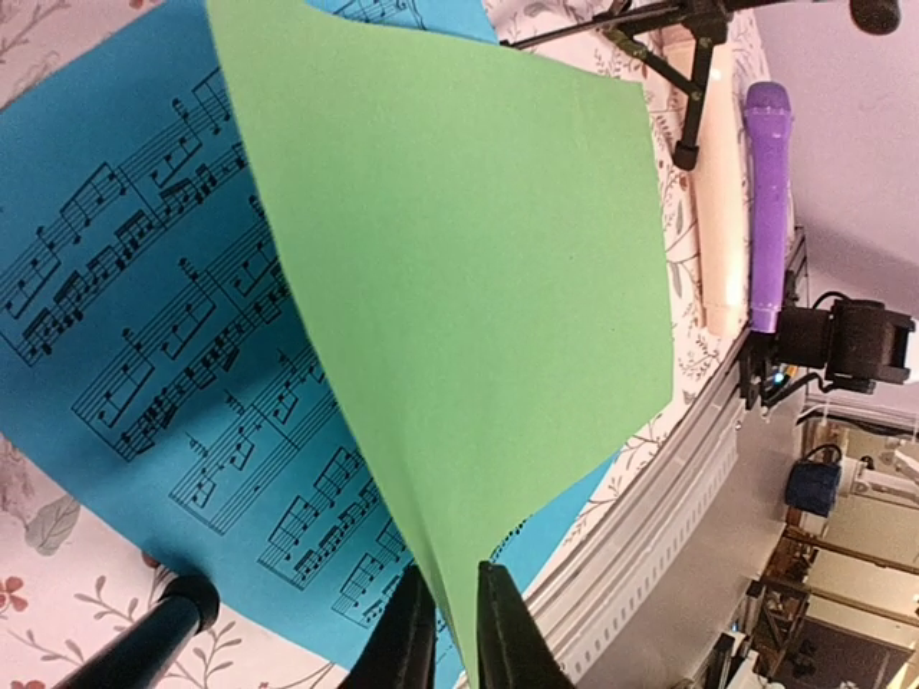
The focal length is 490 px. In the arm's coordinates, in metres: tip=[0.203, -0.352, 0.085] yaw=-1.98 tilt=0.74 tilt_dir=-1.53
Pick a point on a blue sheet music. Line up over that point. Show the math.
Blue sheet music: at (144, 330)
Spot straight below the gripper: (306, 468)
Offset right in the image ~ -0.047 m
Offset up in the image ~ 0.050 m
Image right, in the arm's axes = (cos(yaw), sin(yaw)) = (cos(-1.98), sin(-1.98)) = (-0.398, -0.917)
Image up, in the arm's axes = (-sin(yaw), cos(yaw)) = (0.917, -0.398)
Move = offset right * image right + offset up * image up = -0.047 * (-0.398, -0.917) + 0.050 * (0.917, -0.398) = (0.065, 0.023) m
Goal = tip + move = (0.203, -0.352) + (0.065, 0.023) = (0.268, -0.329) m
Distance to move = sqrt(0.065**2 + 0.023**2) = 0.069 m
Lined up already (within 0.02 m)? 0.069 >= 0.02, so no
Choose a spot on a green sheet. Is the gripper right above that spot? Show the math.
Green sheet: at (445, 259)
Spot straight below the gripper: (306, 468)
Offset right in the image ~ 0.057 m
Offset up in the image ~ 0.067 m
Image right, in the arm's axes = (cos(yaw), sin(yaw)) = (cos(-1.98), sin(-1.98)) = (-0.398, -0.917)
Image up, in the arm's axes = (-sin(yaw), cos(yaw)) = (0.917, -0.398)
Move = offset right * image right + offset up * image up = 0.057 * (-0.398, -0.917) + 0.067 * (0.917, -0.398) = (0.039, -0.079) m
Goal = tip + move = (0.203, -0.352) + (0.039, -0.079) = (0.242, -0.431) m
Distance to move = sqrt(0.039**2 + (-0.079)**2) = 0.088 m
Lined up (within 0.02 m)? 0.088 >= 0.02, so no
